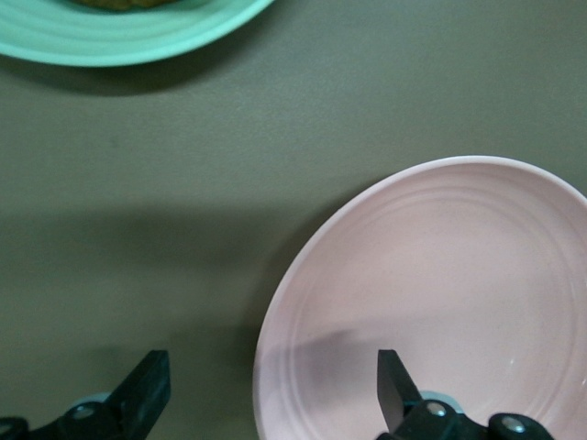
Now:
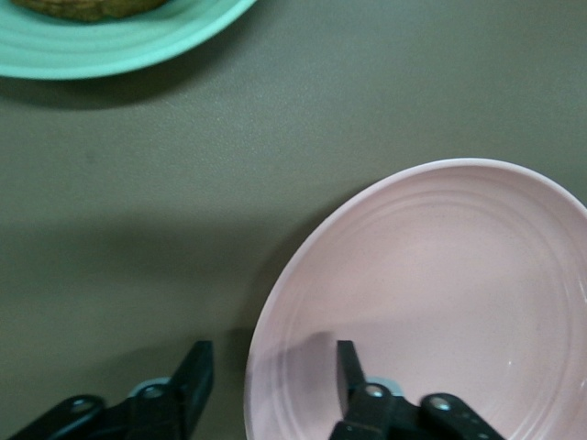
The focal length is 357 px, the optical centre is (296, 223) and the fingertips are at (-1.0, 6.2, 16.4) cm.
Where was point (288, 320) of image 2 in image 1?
[297, 310]
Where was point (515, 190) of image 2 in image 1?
[526, 189]
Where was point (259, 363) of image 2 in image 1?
[267, 356]
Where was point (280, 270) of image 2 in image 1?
[292, 258]
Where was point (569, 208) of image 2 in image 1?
[579, 209]
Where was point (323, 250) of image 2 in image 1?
[334, 241]
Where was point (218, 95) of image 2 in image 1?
[239, 86]
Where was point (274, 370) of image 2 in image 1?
[282, 363]
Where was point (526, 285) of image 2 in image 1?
[532, 283]
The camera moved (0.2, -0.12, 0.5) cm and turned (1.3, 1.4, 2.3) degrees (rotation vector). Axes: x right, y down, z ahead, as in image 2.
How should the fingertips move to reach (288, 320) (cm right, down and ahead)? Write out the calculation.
Match in image 1: (297, 310)
Lens distortion: small
Without the rotation = (297, 310) rotated by (-1.3, -1.4, -2.3) degrees = (292, 319)
Parallax in x = 292 - 288 = 4 px, too small to triangulate
Depth by eye ~ 15.8 cm
Right of the camera = (x - centre x) * depth / focal length = (288 - 296) * 15.8 / 357 = -0.4 cm
Down from the camera = (y - centre y) * depth / focal length = (320 - 223) * 15.8 / 357 = 4.3 cm
From the fingertips = (right, down, depth) - fingertips = (-0.4, 4.3, 15.8) - (-1.0, 6.2, 16.4) = (0.6, -1.9, -0.6) cm
Between the fingers? no
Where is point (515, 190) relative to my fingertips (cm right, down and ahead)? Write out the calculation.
Match in image 1: (526, 189)
Lens distortion: small
Without the rotation = (526, 189) rotated by (-1.3, -1.4, -2.3) degrees = (512, 189)
Parallax in x = 512 - 515 = -3 px, too small to triangulate
Depth by eye ~ 16.7 cm
Right of the camera = (x - centre x) * depth / focal length = (515 - 296) * 16.7 / 357 = 10.2 cm
Down from the camera = (y - centre y) * depth / focal length = (190 - 223) * 16.7 / 357 = -1.5 cm
From the fingertips = (right, down, depth) - fingertips = (10.2, -1.5, 16.7) - (-1.0, 6.2, 16.4) = (11.2, -7.7, 0.3) cm
Between the fingers? no
